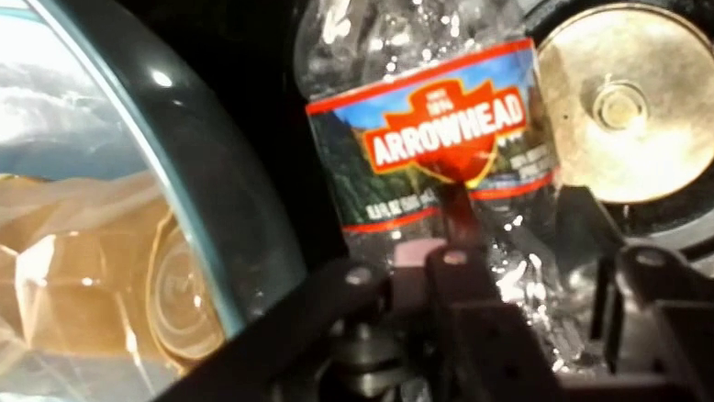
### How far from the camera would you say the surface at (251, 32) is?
Around 262 mm.

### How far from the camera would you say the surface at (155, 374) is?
Around 188 mm.

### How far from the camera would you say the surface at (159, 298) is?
Around 182 mm.

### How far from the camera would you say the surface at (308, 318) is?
Around 110 mm.

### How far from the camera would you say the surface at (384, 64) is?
Around 169 mm.

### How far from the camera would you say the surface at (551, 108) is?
Around 216 mm.

